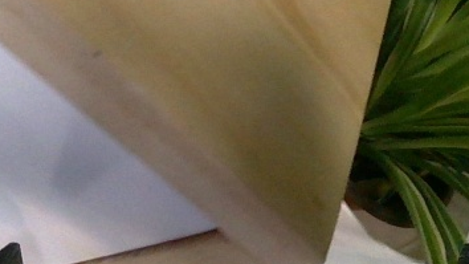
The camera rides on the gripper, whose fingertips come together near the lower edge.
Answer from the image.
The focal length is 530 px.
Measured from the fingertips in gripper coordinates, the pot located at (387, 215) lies 8.3 cm right, 8.1 cm down and 11.6 cm forward.
